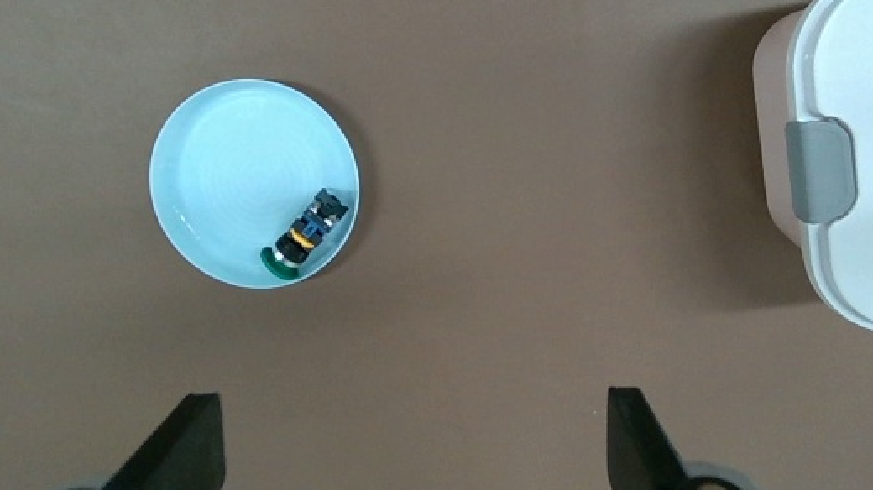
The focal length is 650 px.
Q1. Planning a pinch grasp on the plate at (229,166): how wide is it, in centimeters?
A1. 18.8 cm.

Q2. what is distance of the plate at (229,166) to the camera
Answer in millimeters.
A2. 577 mm.

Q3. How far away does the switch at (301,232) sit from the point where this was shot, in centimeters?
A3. 54.4 cm.

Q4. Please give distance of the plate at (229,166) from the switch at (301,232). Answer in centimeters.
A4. 9.6 cm.

